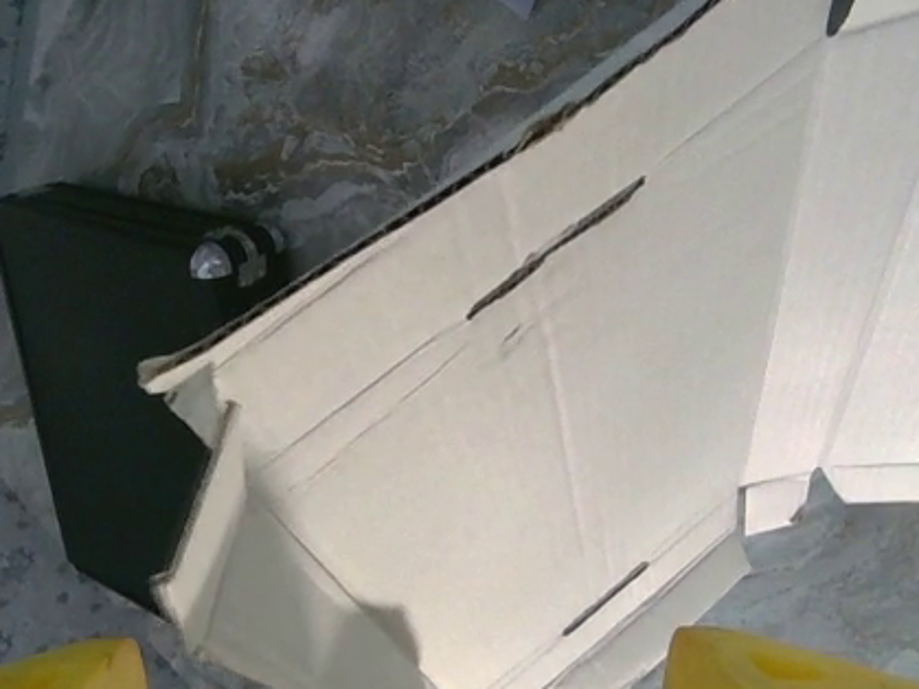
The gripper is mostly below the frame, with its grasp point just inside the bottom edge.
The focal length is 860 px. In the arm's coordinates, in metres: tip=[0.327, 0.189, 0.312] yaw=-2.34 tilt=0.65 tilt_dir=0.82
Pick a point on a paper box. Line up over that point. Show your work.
Paper box: at (514, 461)
Spot straight below the gripper: (894, 152)
Offset right in the image ≈ -0.042 m
Offset up in the image ≈ -0.040 m
Image right, in the arm's axes = (cos(yaw), sin(yaw)) = (cos(-2.34), sin(-2.34)) = (-0.696, -0.718)
Image up, in the arm's axes = (-sin(yaw), cos(yaw)) = (0.718, -0.696)
Move = offset right · image right + offset up · image up = -0.042 · (-0.696, -0.718) + (-0.040) · (0.718, -0.696) = (0.001, 0.058) m
New position = tip + move = (0.327, 0.189) + (0.001, 0.058) = (0.328, 0.247) m
Distance to move = √(0.001² + 0.058²) = 0.058 m
Lined up to begin with (within 0.02 m)? 0.058 ≥ 0.02, so no
